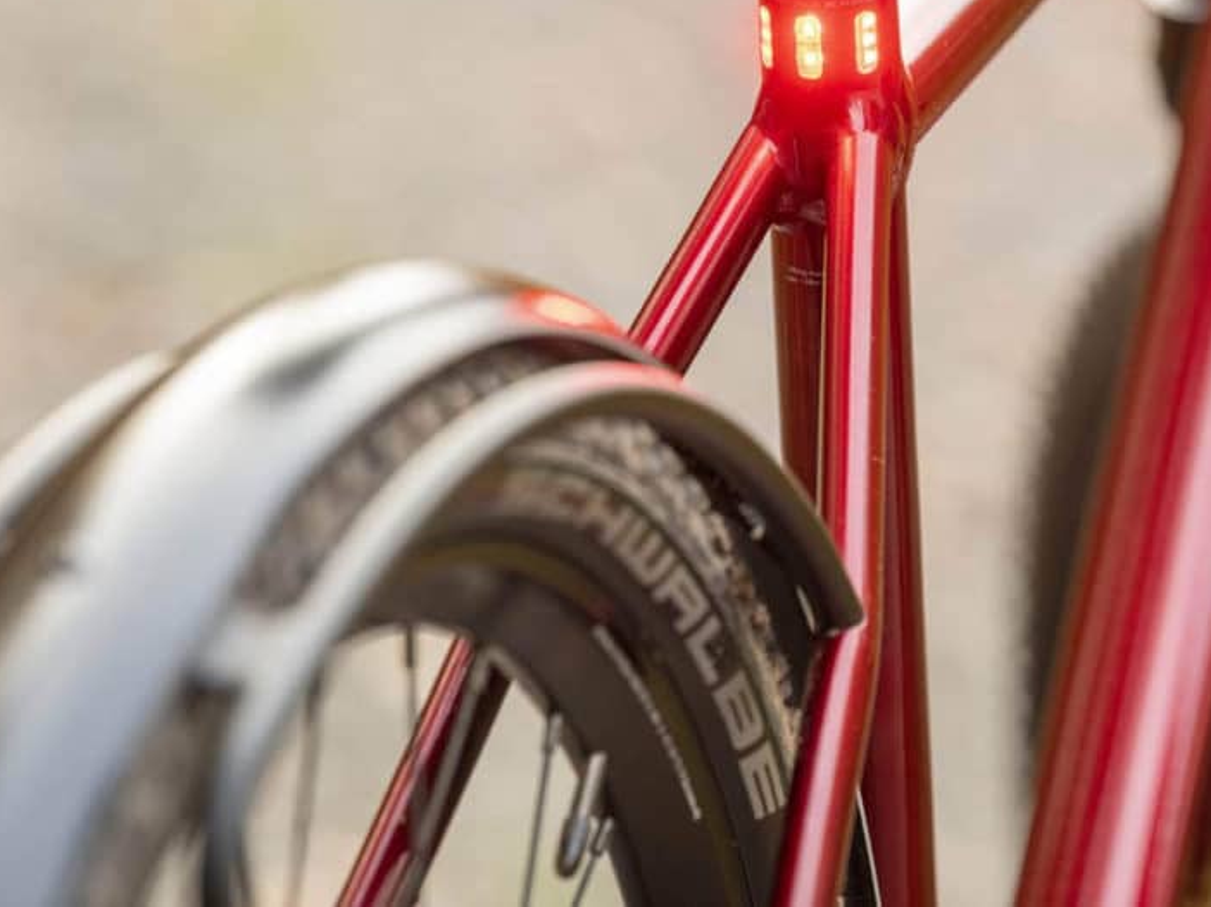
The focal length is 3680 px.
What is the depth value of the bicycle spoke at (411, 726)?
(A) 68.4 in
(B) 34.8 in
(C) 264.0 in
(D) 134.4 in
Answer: (B) 34.8 in
